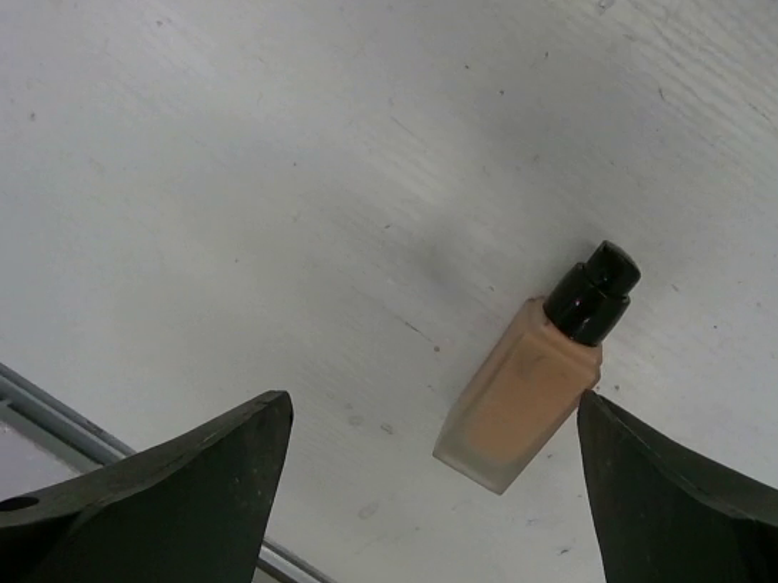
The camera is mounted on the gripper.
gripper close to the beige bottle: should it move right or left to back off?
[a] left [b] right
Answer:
a
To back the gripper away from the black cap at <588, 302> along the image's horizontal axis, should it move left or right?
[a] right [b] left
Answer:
b
